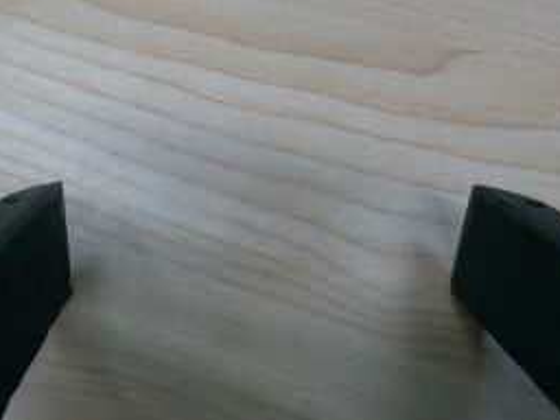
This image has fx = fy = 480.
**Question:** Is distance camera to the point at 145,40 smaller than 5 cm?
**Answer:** No.

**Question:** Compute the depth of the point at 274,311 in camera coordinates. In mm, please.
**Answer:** About 100 mm from the camera.

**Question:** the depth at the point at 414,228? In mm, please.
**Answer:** 112 mm.

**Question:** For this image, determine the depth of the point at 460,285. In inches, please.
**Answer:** The depth is 4.1 in.

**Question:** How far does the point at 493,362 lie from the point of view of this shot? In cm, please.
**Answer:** 10.1 cm.

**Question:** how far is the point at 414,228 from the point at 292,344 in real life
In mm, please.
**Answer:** Around 38 mm.

